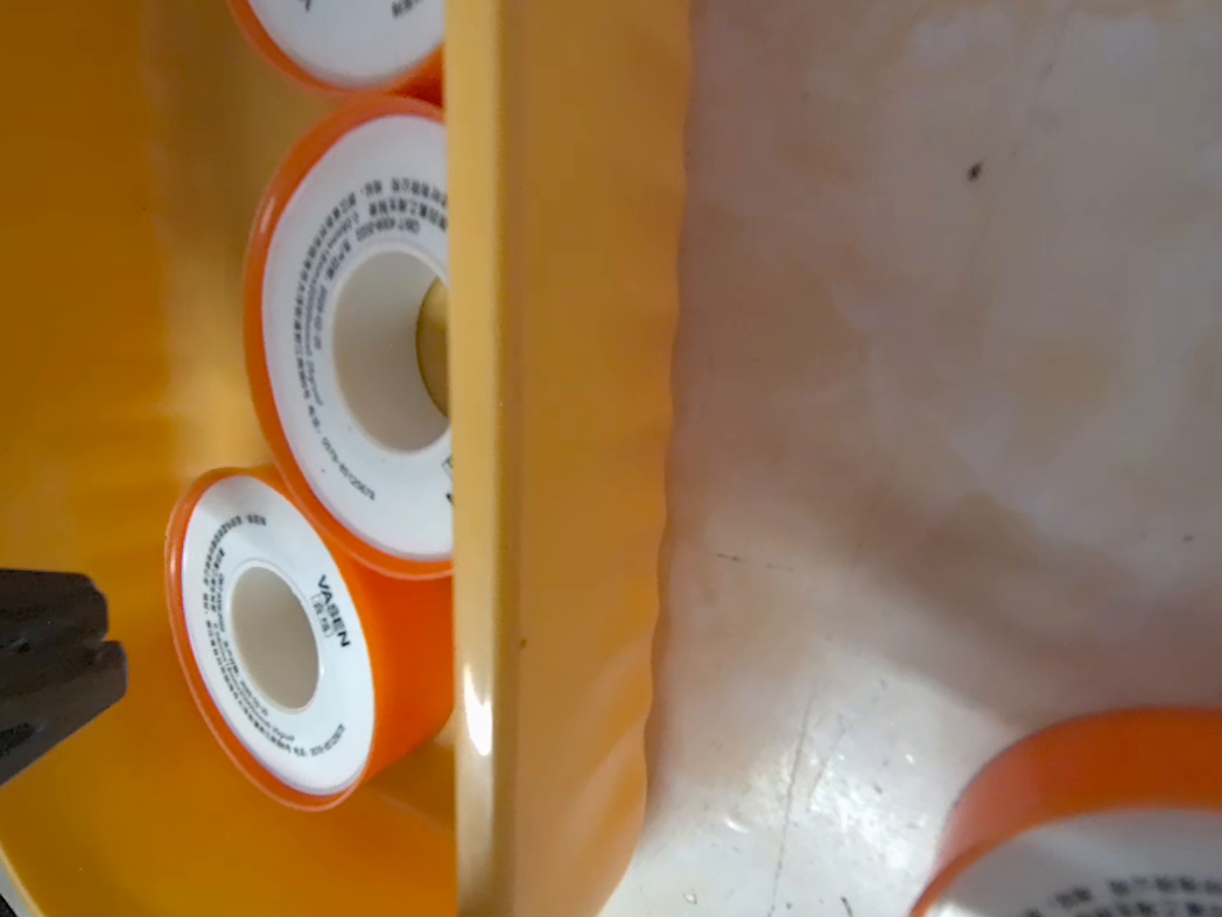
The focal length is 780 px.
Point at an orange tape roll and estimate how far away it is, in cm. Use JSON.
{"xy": [359, 674], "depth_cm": 15.4}
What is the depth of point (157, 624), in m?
0.211
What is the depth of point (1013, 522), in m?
0.109
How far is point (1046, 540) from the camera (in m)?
0.107
